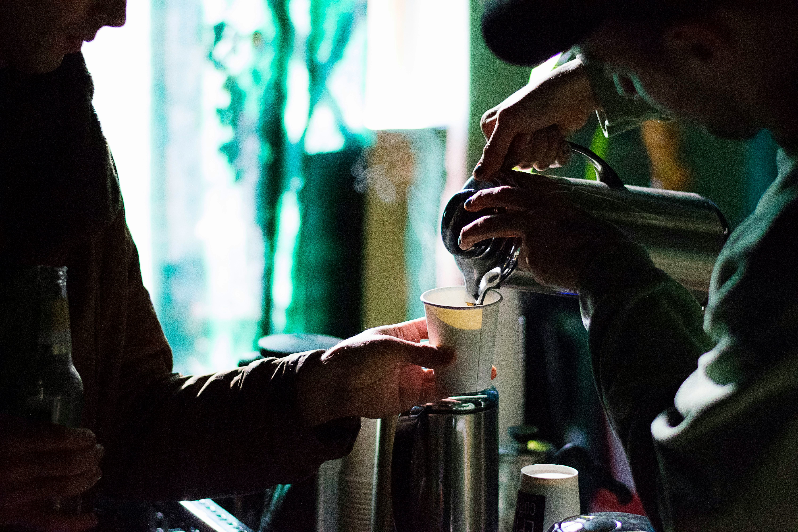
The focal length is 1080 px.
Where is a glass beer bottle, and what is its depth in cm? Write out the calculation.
Location: (53, 366)
Edges: (49, 268), (60, 510)
Size in the image = √((60 − 49)² + (510 − 268)²) = 242 px
Real size ≈ 22.4 cm
Depth = focal length × real size / size in the image = 1080 × 22.4 / 242 = 100.0 cm
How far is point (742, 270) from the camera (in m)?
0.757
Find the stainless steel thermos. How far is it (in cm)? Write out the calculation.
Location: (615, 203)
Edges: (440, 230), (728, 227)
Size in the image = √((728 − 440)² + (230 − 227)²) = 288 px
Real size ≈ 29.1 cm
Depth = focal length × real size / size in the image = 1080 × 29.1 / 288 = 109.1 cm
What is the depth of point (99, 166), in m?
1.214
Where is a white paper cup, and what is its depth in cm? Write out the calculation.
Location: (462, 337)
Edges: (455, 286), (469, 392)
Size in the image = √((469 − 455)² + (392 − 286)²) = 107 px
Real size ≈ 10.8 cm
Depth = focal length × real size / size in the image = 1080 × 10.8 / 107 = 109.0 cm
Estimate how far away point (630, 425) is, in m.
0.834
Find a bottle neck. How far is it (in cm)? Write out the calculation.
Location: (53, 316)
Edges: (51, 266), (56, 360)
Size in the image = √((56 − 51)² + (360 − 266)²) = 94 px
Real size ≈ 8.5 cm
Depth = focal length × real size / size in the image = 1080 × 8.5 / 94 = 97.7 cm
